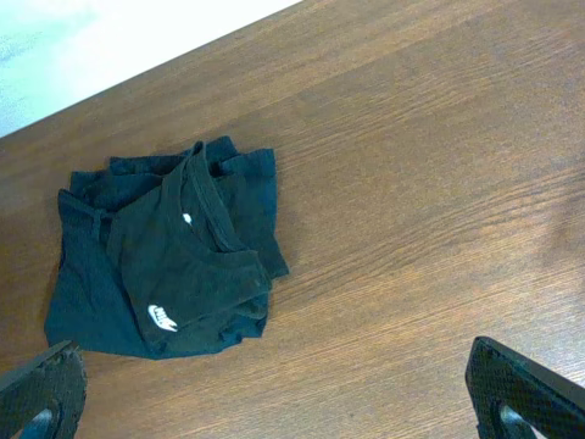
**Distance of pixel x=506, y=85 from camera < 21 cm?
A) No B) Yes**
A

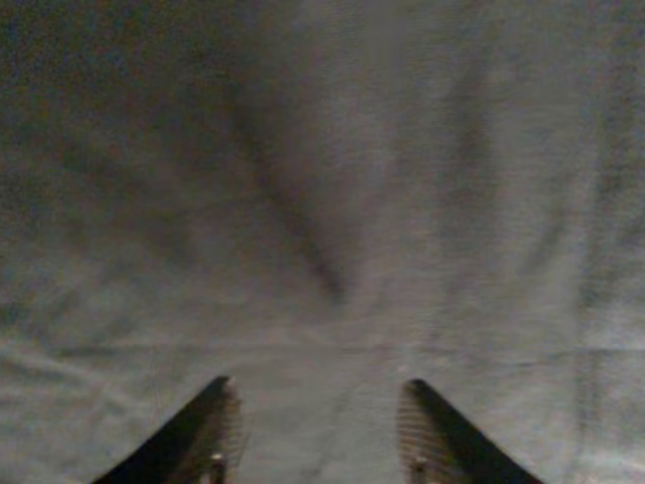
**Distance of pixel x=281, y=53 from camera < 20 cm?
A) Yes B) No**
A

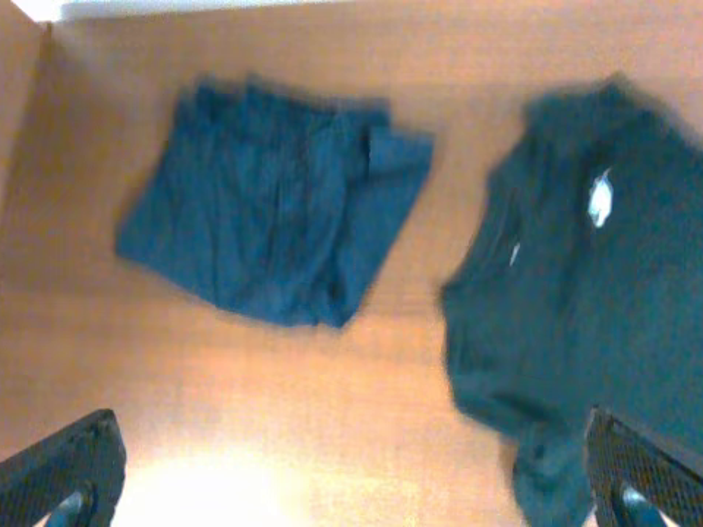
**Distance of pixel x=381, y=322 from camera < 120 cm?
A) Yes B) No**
A

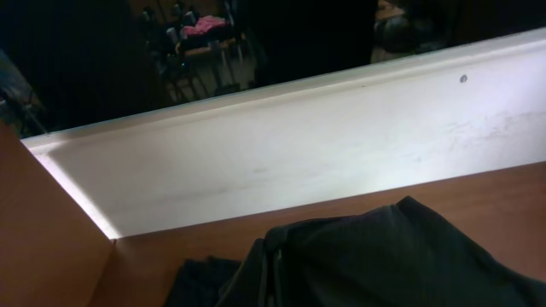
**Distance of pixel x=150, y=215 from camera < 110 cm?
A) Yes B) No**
A

